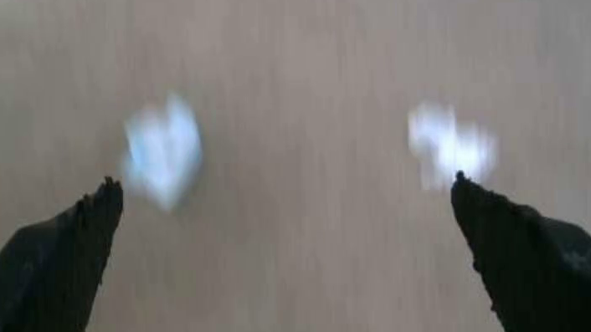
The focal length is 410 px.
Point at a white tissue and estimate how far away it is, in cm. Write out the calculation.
Pixel: (447, 147)
Opposite edges: (409, 146), (496, 146)
Size in pixels = 496 - 409 = 87 px
Real size: about 14.2 cm
Depth = focal length * real size / size in pixels = 410 * 14.2 / 87 = 66.9 cm
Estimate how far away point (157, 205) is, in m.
0.545
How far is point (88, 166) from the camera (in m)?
0.585
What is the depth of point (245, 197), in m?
0.563
